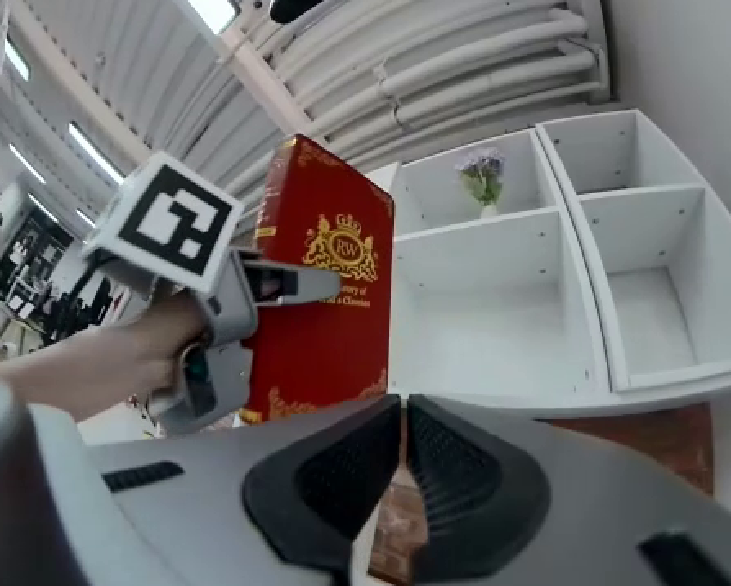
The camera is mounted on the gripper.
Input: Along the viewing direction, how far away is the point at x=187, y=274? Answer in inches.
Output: That's 4.7 in.
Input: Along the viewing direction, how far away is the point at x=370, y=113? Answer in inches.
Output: That's 47.5 in.
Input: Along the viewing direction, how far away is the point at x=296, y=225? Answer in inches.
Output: That's 8.9 in.
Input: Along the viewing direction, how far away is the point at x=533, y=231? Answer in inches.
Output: That's 15.3 in.
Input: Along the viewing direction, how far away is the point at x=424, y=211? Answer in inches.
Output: That's 31.4 in.
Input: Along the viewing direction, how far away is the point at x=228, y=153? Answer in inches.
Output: That's 82.0 in.
